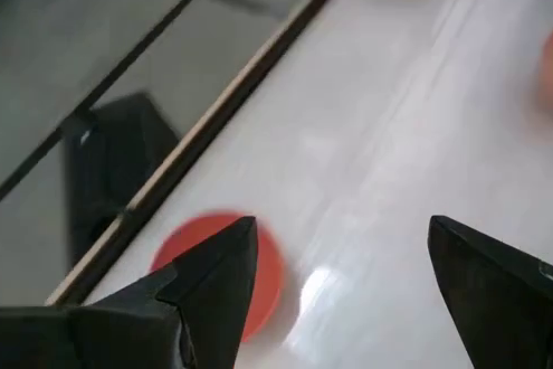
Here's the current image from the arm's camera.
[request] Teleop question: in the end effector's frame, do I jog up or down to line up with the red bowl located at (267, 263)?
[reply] down
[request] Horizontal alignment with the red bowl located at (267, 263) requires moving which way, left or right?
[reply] left
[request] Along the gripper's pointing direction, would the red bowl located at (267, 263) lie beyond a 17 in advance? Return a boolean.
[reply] false
